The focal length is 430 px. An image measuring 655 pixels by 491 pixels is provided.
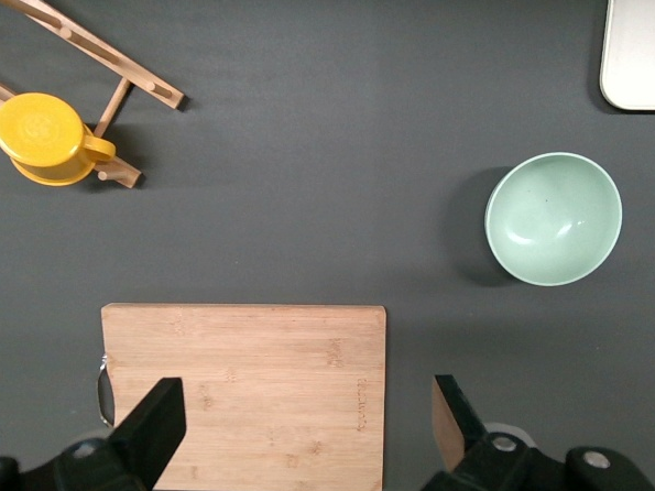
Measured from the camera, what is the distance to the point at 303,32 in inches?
17.70

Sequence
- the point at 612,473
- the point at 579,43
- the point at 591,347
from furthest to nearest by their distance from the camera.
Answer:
the point at 591,347, the point at 579,43, the point at 612,473

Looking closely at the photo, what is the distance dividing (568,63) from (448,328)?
317 mm

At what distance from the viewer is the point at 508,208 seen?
459mm

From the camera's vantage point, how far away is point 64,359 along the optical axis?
1.728 feet

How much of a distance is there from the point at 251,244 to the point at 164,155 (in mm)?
139

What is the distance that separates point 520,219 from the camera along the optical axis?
1.518 ft

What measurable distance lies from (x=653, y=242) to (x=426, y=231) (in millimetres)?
256

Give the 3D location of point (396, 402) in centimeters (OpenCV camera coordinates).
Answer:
(8.4, 19.0, 51.5)

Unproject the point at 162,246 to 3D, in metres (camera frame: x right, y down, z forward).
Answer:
(-0.191, 0.001, 0.497)

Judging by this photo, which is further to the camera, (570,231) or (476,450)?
(570,231)

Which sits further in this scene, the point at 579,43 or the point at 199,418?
the point at 199,418

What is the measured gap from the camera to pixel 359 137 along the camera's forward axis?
0.465 metres

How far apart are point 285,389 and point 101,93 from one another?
393 mm

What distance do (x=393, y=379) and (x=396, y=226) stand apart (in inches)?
7.28

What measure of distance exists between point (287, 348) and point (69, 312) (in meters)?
0.267

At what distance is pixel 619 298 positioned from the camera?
0.481 metres

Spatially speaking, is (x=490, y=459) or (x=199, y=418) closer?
(x=490, y=459)

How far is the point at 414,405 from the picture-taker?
0.515 meters

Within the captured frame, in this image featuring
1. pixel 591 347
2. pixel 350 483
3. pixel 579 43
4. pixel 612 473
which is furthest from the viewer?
pixel 350 483

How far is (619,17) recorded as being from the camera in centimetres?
42.8

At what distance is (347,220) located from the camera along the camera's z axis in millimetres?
481

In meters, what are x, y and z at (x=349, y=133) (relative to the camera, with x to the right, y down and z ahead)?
(0.024, -0.122, 0.465)
